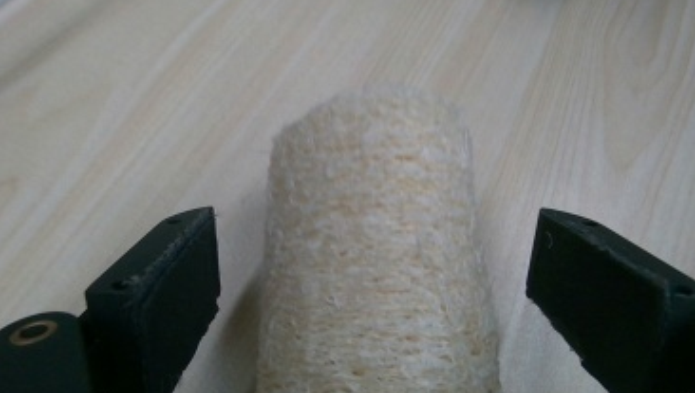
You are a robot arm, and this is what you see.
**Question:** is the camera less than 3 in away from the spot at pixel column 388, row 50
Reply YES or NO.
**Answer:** NO.

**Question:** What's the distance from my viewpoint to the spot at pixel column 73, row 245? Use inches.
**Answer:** 4.6 in.

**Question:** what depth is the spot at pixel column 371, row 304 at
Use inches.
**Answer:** 2.6 in.

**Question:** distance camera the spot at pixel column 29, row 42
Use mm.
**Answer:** 149 mm.

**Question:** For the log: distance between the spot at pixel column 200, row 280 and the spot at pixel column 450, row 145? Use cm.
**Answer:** 5.8 cm.

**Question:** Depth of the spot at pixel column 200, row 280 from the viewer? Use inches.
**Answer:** 3.2 in.

